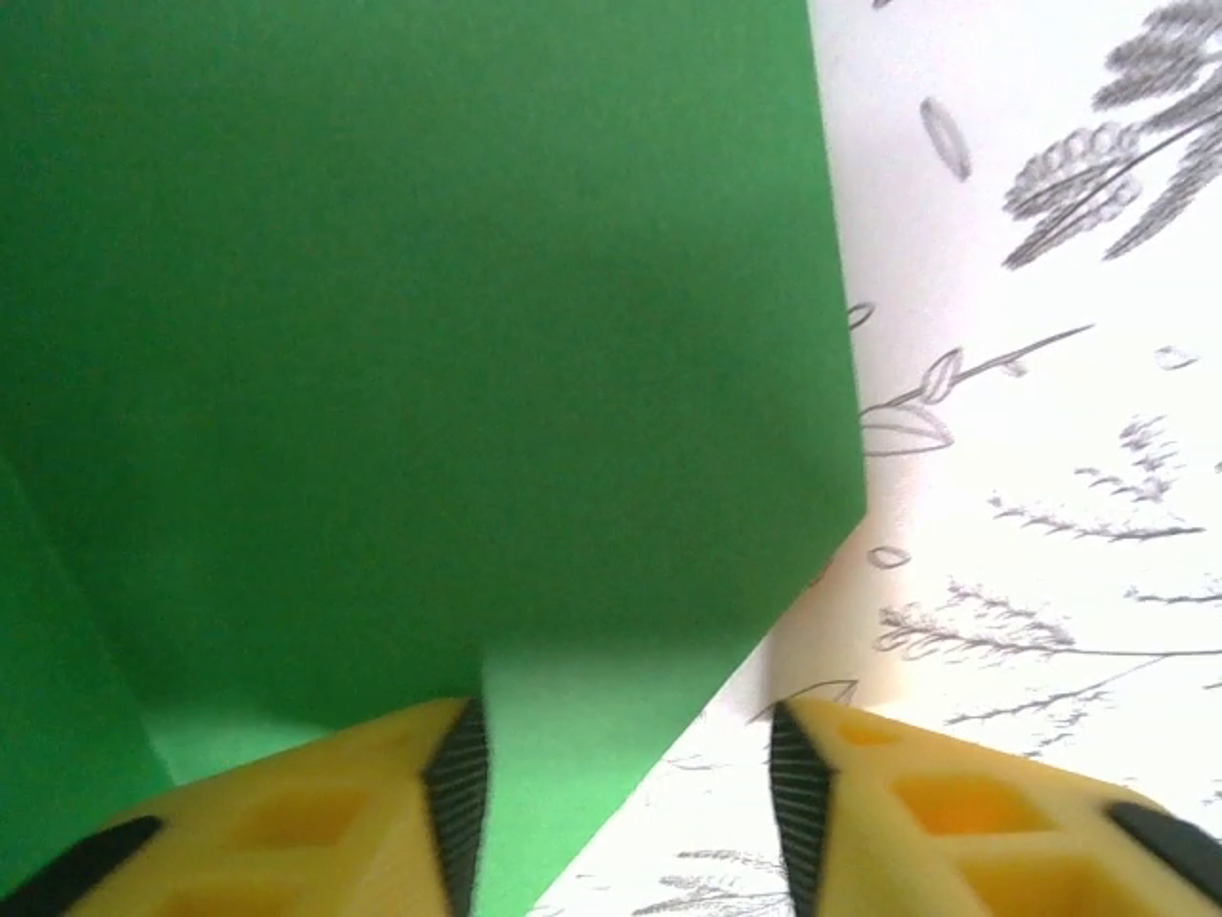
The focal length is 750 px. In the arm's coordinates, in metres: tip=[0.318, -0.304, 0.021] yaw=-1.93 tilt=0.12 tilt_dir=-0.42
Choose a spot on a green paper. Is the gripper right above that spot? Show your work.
Green paper: pixel (421, 346)
Going straight down, the gripper lands at: (631, 709)
Offset right in the picture ≈ -0.023 m
Offset up in the picture ≈ 0.049 m
Picture right, in the arm's axes = (cos(yaw), sin(yaw)) = (cos(-1.93), sin(-1.93)) = (-0.352, -0.936)
Picture up, in the arm's axes = (-sin(yaw), cos(yaw)) = (0.936, -0.352)
Move = offset right × picture right + offset up × picture up = -0.023 × (-0.352, -0.936) + 0.049 × (0.936, -0.352) = (0.054, 0.004) m
New position = tip + move = (0.318, -0.304) + (0.054, 0.004) = (0.372, -0.300) m
Distance to move = √(0.054² + 0.004²) = 0.054 m
Lined up (within 0.02 m)? 0.054 ≥ 0.02, so no
